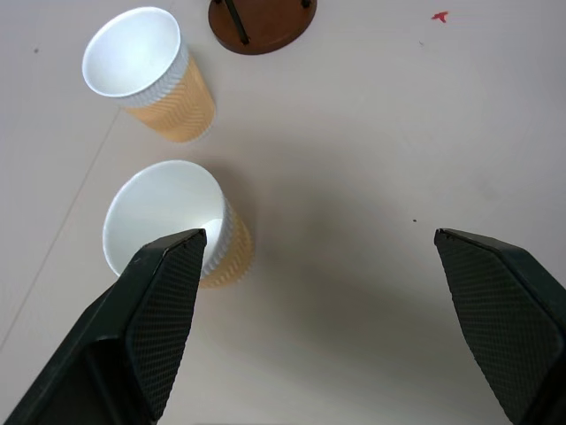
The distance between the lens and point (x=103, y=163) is 33.2 cm.
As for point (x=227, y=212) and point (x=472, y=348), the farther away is point (x=227, y=212).
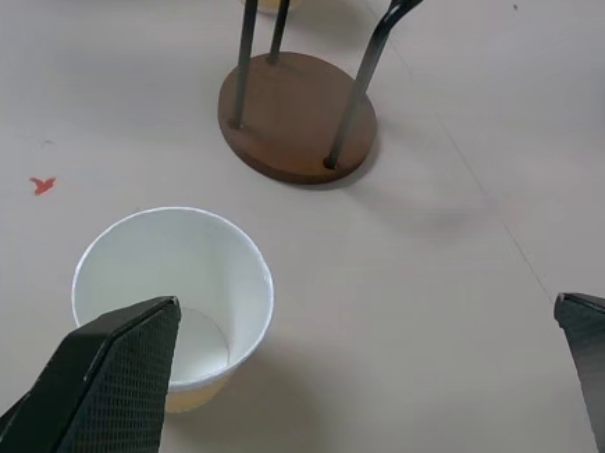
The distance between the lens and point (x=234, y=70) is 37.8 cm.
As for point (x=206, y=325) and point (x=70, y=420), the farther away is point (x=206, y=325).
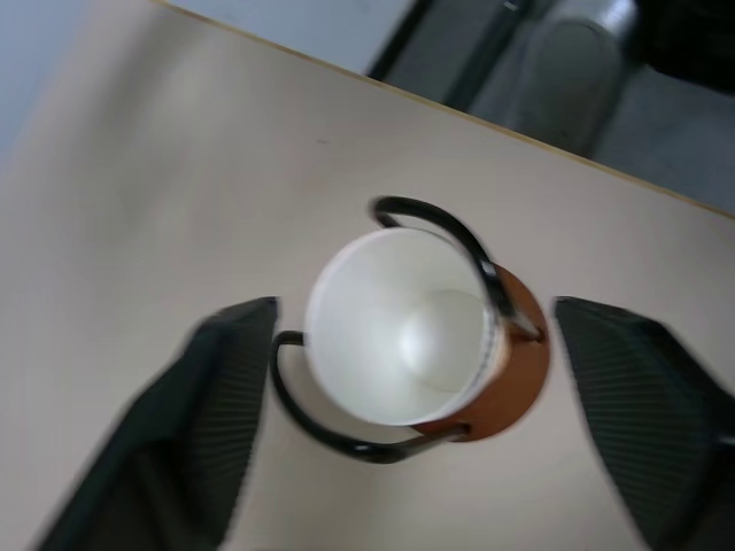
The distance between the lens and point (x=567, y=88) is 40.7 cm.
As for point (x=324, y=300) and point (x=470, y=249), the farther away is point (x=324, y=300).
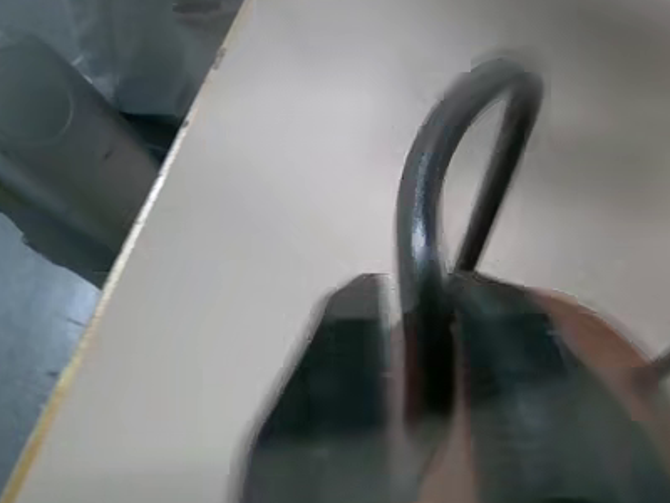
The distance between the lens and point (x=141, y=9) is 81.0 cm.
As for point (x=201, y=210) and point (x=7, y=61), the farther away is point (x=7, y=61).
